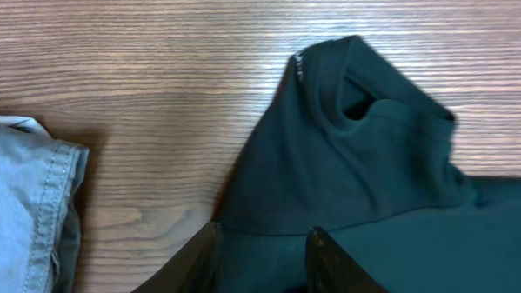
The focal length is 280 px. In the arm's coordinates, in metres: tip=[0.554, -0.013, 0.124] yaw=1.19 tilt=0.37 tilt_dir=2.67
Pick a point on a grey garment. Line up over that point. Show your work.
Grey garment: pixel (36, 163)
Going straight down, the gripper lands at: (260, 167)
Gap right in the picture ≈ -0.125 m
Gap up in the picture ≈ 0.014 m
Picture right, in the arm's axes = (cos(yaw), sin(yaw)) = (cos(1.19), sin(1.19)) = (0.372, 0.928)
Picture up, in the arm's axes = (-sin(yaw), cos(yaw)) = (-0.928, 0.372)
Move = gap right · picture right + gap up · picture up = -0.125 · (0.372, 0.928) + 0.014 · (-0.928, 0.372) = (-0.059, -0.111) m
Target = tip + move = (0.554, -0.013) + (-0.059, -0.111) = (0.495, -0.124) m
Distance to move = √((-0.059)² + (-0.111)²) = 0.126 m
Lined up before moving (within 0.02 m)? 0.126 ≥ 0.02, so no
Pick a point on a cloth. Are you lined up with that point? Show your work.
Cloth: pixel (345, 170)
Going straight down, the gripper lands at: (260, 167)
Gap right in the picture ≈ 0.065 m
Gap up in the picture ≈ -0.001 m
Picture right, in the arm's axes = (cos(yaw), sin(yaw)) = (cos(1.19), sin(1.19)) = (0.372, 0.928)
Picture up, in the arm's axes = (-sin(yaw), cos(yaw)) = (-0.928, 0.372)
Move = gap right · picture right + gap up · picture up = 0.065 · (0.372, 0.928) + (-0.001) · (-0.928, 0.372) = (0.025, 0.060) m
Target = tip + move = (0.554, -0.013) + (0.025, 0.060) = (0.579, 0.047) m
Distance to move = √(0.025² + 0.060²) = 0.065 m
Lined up (within 0.02 m)? 0.065 ≥ 0.02, so no
